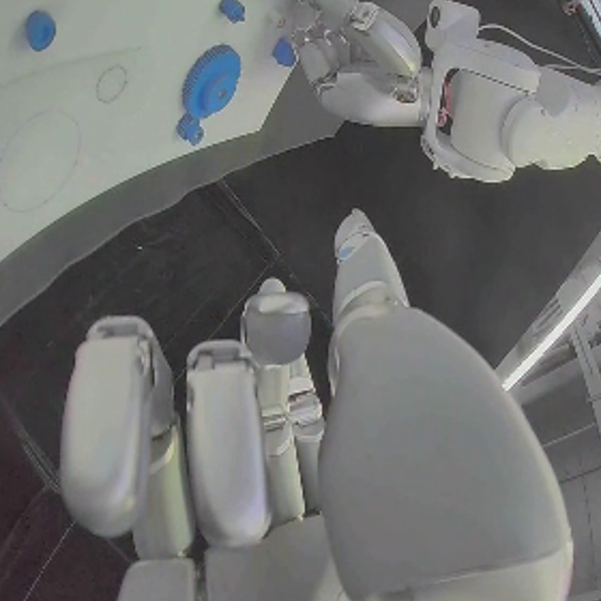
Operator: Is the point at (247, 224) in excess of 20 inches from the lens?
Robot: Yes
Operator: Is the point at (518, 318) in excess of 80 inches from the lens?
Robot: No
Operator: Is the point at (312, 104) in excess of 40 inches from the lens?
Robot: No
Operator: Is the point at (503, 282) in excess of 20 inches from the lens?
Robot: Yes
